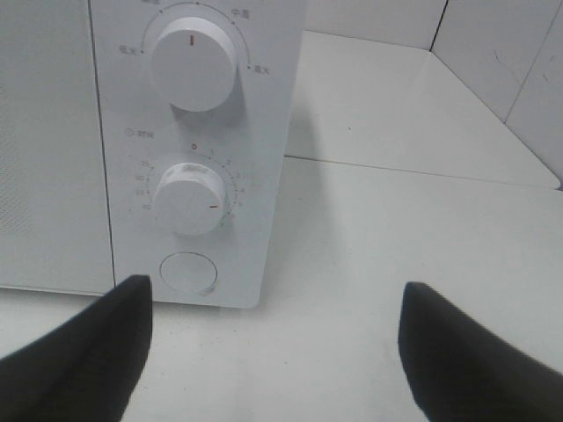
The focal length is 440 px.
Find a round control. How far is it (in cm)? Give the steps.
Position in the image: (194, 53)
Opposite edges: (151, 64), (236, 64)
Size in the image = 236 - 151 = 85 px
Actual size ~ 3.6 cm
Depth = focal length * actual size / size in the image = 440 * 3.6 / 85 = 18.6 cm
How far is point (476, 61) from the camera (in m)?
0.818
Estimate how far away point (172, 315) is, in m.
0.307
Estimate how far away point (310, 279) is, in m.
0.354
